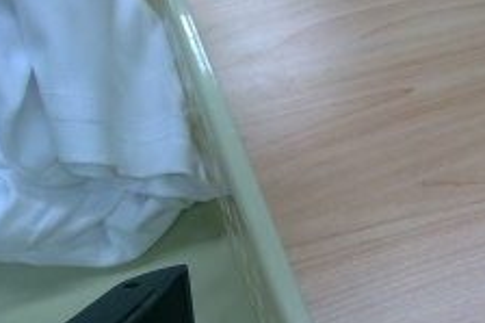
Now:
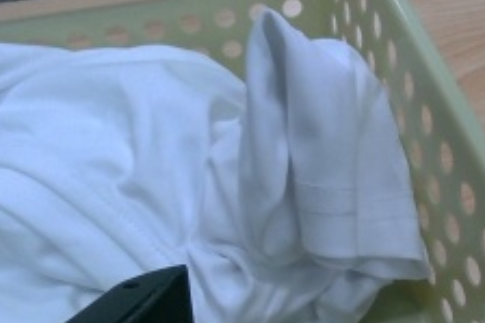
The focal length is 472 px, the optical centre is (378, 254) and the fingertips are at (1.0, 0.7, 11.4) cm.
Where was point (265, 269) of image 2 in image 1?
[36, 188]
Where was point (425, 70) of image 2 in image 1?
out of view
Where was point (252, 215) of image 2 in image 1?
out of view
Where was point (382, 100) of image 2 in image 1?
[159, 32]
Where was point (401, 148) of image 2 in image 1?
[176, 74]
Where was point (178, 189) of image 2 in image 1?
out of view
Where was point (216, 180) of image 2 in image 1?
out of view
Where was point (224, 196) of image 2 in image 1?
out of view
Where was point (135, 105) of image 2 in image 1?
out of view
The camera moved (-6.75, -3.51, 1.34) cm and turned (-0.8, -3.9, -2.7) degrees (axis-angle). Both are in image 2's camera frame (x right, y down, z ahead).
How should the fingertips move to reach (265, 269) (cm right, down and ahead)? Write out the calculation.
Same point in image 1: (36, 188)
Lens distortion: small
Without the rotation = (36, 188) rotated by (0.8, 3.9, 2.7) degrees = (85, 170)
Disparity in x = 85 − 265 = -180 px
Pixels from centre = 85 − 378 = -293 px
Depth = (focal length × move right − pixels from centre × move ahead) / disparity = (472 × (-6.75) − (-293) × 1.34) / (-180) = (-3186 − (-392.62)) / (-180) = -2793.38 / (-180) = 15.5 cm
Right of the camera = (x − centre x) × depth / focal length = (265 − 378) × 15.5 / 472 = -3.7 cm
Down from the camera = (y − centre y) × depth / focal length = (269 − 254) × 15.5 / 472 = 0.5 cm
From the fingertips = (right, down, depth) − fingertips = (-3.7, 0.5, 15.5) − (1.0, 0.7, 11.4) = (-4.7, -0.2, 4.1) cm
Is that point where the fingertips would close? no
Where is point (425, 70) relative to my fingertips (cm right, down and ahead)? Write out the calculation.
Same point in image 1: out of view, so can't triangulate
Depth by eye ≈ 13.6 cm
Right of the camera = (x − centre x) × depth / focal length = (425 − 378) × 13.6 / 472 = 1.4 cm
Down from the camera = (y − centre y) × depth / focal length = (70 − 254) × 13.6 / 472 = -5.3 cm
From the fingertips = (right, down, depth) − fingertips = (1.4, -5.3, 13.6) − (1.0, 0.7, 11.4) = (0.4, -6.0, 2.2) cm
Is that point where the fingertips would close? no
